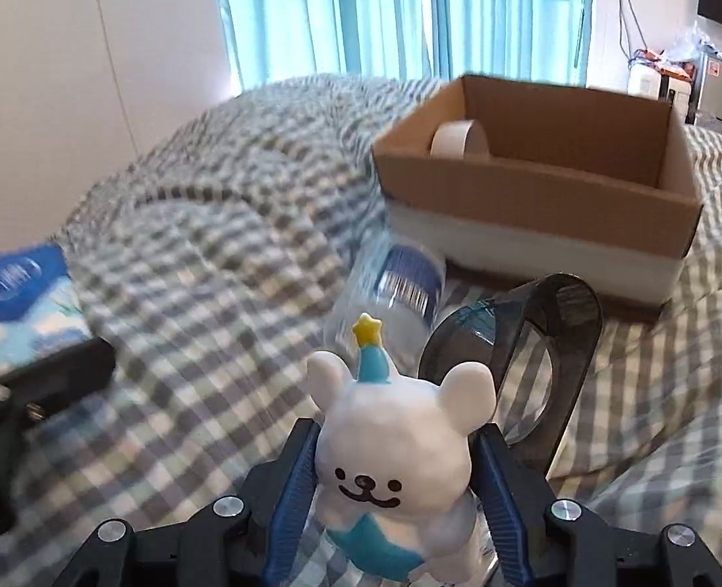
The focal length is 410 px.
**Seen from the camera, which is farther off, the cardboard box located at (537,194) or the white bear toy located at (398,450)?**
the cardboard box

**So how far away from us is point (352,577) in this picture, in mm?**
148 mm

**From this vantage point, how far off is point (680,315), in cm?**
21.7 cm

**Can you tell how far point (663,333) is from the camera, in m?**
0.211 m

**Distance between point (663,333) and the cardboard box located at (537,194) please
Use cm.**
12.6 cm

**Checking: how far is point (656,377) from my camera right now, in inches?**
7.8 in

